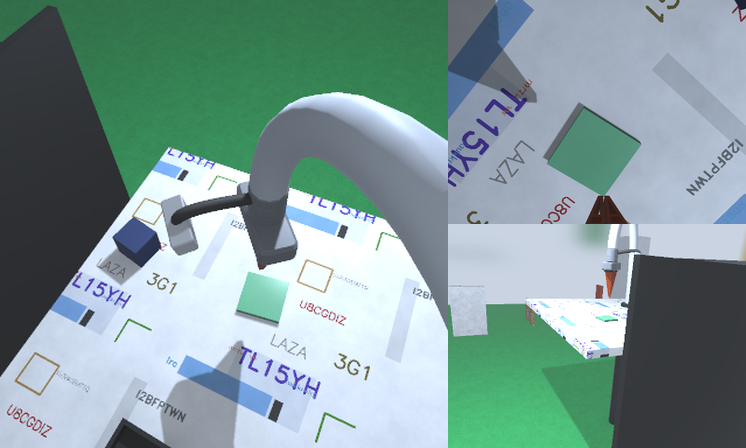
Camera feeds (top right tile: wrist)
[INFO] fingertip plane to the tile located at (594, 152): 3.7 in
